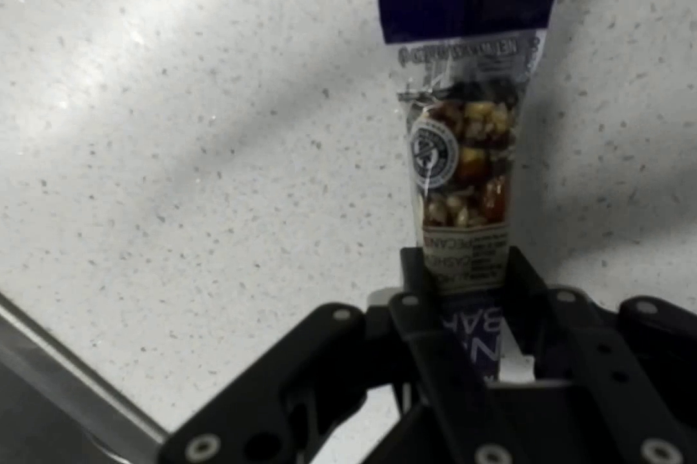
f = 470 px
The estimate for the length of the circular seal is 1.9 cm.
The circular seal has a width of 1.3 cm.
